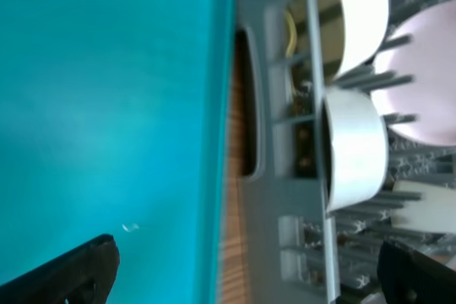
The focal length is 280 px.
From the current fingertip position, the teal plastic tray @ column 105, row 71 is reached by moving 10.9cm to the left, 3.6cm up and 14.3cm forward.
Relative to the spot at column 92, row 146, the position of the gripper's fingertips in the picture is lower.
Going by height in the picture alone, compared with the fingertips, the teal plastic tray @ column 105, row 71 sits higher.
